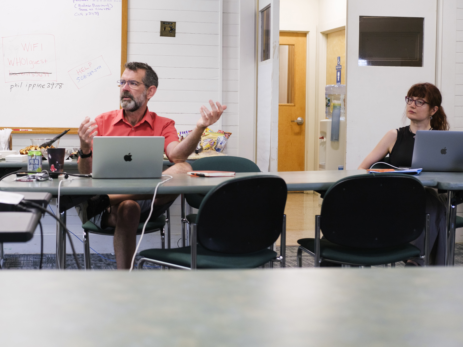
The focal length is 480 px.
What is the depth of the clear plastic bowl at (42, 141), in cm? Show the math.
Opposite edges: (30, 141), (59, 142)
Physical size ≈ 17.2 cm
Size in pixels = sqrt((59 - 30)^2 + (142 - 141)^2) = 29 px
Distance from the camera = focal length * physical size / size in pixels = 480 * 17.2 / 29 = 284.7 cm
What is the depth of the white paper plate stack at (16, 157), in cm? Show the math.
Opposite edges: (4, 157), (27, 158)
Physical size ≈ 15.4 cm
Size in pixels = sqrt((27 - 4)^2 + (158 - 157)^2) = 23 px
Distance from the camera = focal length * physical size / size in pixels = 480 * 15.4 / 23 = 321.4 cm
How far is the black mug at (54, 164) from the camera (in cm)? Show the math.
Opposite edges: (56, 148), (55, 178)
Physical size ≈ 14.5 cm
Size in pixels = sqrt((56 - 55)^2 + (178 - 148)^2) = 30 px
Distance from the camera = focal length * physical size / size in pixels = 480 * 14.5 / 30 = 232.0 cm
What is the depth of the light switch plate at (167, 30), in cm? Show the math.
Opposite edges: (160, 29), (175, 29)
Physical size ≈ 12.5 cm
Size in pixels = 175 - 160 = 15 px
Distance from the camera = focal length * physical size / size in pixels = 480 * 12.5 / 15 = 400.0 cm
